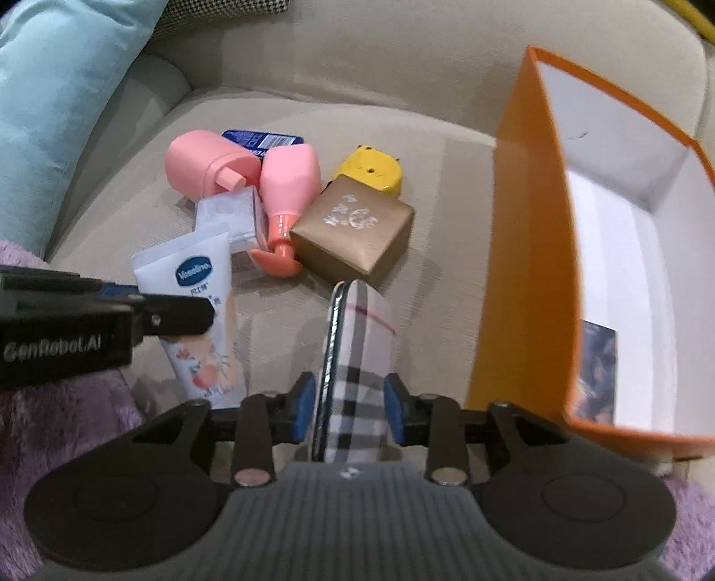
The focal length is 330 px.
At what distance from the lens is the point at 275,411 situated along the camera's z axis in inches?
3.54

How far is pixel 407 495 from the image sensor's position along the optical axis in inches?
1.99

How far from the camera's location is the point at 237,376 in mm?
163

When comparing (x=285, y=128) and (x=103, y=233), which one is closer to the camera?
(x=103, y=233)

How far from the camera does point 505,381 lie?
0.138 meters

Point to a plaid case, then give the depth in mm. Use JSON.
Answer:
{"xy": [357, 357], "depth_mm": 127}

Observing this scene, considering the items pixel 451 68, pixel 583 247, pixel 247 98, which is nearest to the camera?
pixel 583 247

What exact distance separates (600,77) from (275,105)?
1.126 feet

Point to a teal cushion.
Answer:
(53, 90)

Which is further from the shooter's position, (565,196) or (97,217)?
(97,217)

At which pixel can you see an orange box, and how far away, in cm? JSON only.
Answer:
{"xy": [523, 267], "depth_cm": 15.4}

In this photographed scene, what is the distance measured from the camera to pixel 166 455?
5.7 centimetres

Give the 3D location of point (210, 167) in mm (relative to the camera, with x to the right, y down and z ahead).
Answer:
(-102, -91, 197)

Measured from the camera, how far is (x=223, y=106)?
1.104 feet

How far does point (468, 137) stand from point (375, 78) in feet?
0.430

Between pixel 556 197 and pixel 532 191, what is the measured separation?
0.039 metres

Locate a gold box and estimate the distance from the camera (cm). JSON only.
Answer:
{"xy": [352, 236], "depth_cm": 18.1}

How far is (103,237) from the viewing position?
24.0 centimetres

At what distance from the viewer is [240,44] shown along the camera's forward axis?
1.071ft

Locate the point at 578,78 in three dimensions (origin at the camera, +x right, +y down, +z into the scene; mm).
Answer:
(189, -193, 191)

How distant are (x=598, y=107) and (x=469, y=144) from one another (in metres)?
0.140
